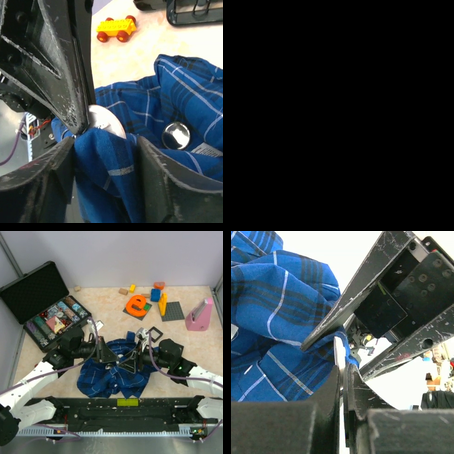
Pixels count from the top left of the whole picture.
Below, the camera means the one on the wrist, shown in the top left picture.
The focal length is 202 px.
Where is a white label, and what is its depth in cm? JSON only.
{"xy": [209, 149], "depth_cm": 23.4}
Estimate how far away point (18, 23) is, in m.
0.13
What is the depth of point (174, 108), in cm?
29.9
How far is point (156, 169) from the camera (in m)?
0.09
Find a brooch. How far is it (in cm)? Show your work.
Pixel: (176, 136)
Opposite edges: (162, 135), (190, 135)
Size in pixels = 190 - 162 = 28 px
Actual size ≈ 4.0 cm
Distance from the camera = focal length × actual size / size in pixels = 202 × 4.0 / 28 = 28.9 cm
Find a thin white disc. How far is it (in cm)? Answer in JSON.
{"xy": [107, 122], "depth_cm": 12.4}
